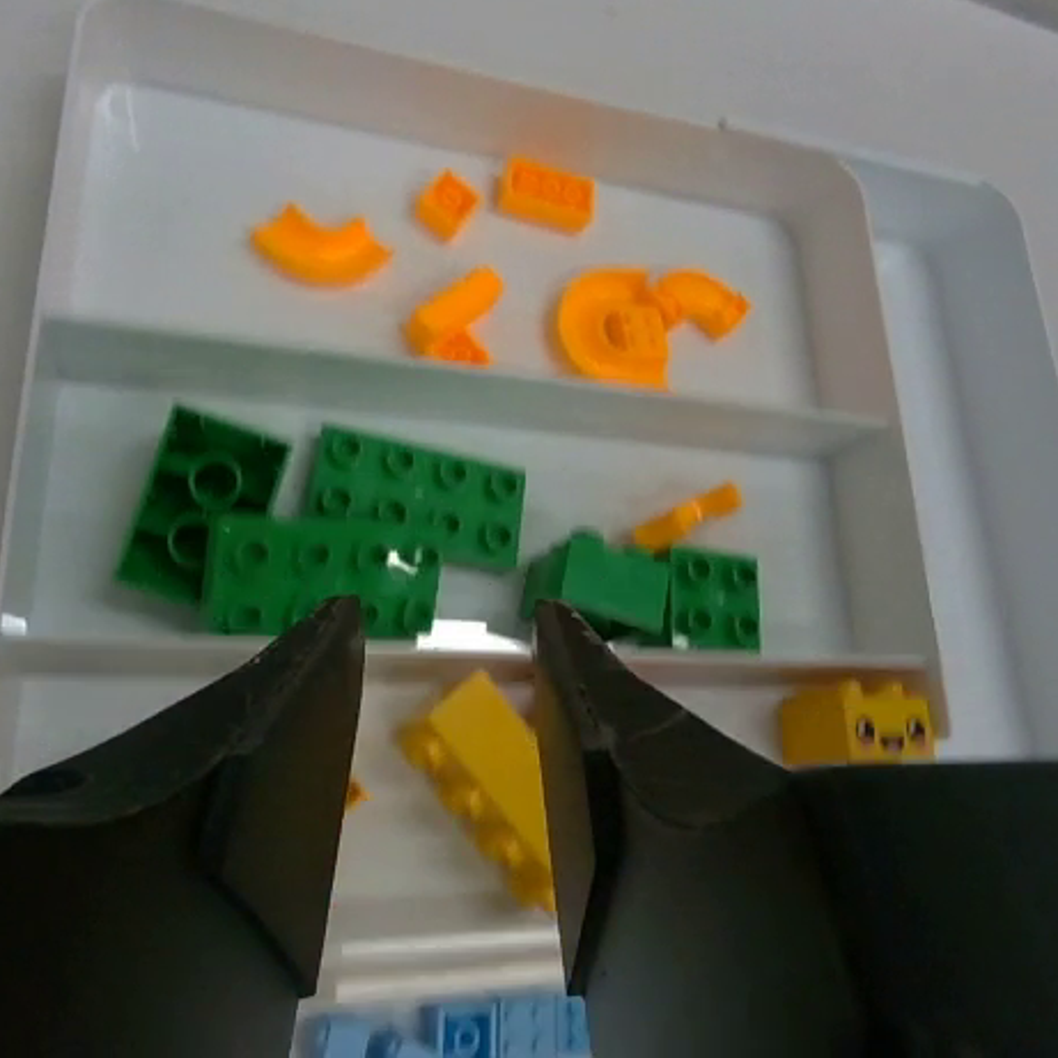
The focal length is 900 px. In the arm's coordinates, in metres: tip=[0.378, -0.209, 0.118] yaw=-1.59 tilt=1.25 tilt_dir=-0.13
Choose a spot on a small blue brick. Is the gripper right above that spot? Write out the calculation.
Small blue brick: pixel (455, 1024)
Where the gripper would land: (340, 705)
Gap right in the image ≈ 0.034 m
Gap up in the image ≈ -0.079 m
Image right, in the arm's axes = (cos(yaw), sin(yaw)) = (cos(-1.59), sin(-1.59)) = (-0.019, -1.000)
Image up, in the arm's axes = (-sin(yaw), cos(yaw)) = (1.000, -0.019)
Move = gap right · image right + gap up · image up = 0.034 · (-0.019, -1.000) + (-0.079) · (1.000, -0.019) = (-0.080, -0.032) m
Target = tip + move = (0.378, -0.209) + (-0.080, -0.032) = (0.298, -0.241) m
Distance to move = √((-0.080)² + (-0.032)²) = 0.086 m
Lined up (within 0.02 m)? 0.086 ≥ 0.02, so no
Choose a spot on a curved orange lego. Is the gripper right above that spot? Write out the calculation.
Curved orange lego: pixel (313, 253)
Where the gripper would land: (340, 705)
Gap right in the image ≈ -0.018 m
Gap up in the image ≈ 0.134 m
Image right, in the arm's axes = (cos(yaw), sin(yaw)) = (cos(-1.59), sin(-1.59)) = (-0.019, -1.000)
Image up, in the arm's axes = (-sin(yaw), cos(yaw)) = (1.000, -0.019)
Move = gap right · image right + gap up · image up = -0.018 · (-0.019, -1.000) + 0.134 · (1.000, -0.019) = (0.134, 0.015) m
Target = tip + move = (0.378, -0.209) + (0.134, 0.015) = (0.512, -0.194) m
Distance to move = √(0.134² + 0.015²) = 0.135 m
Lined up (within 0.02 m)? 0.135 ≥ 0.02, so no
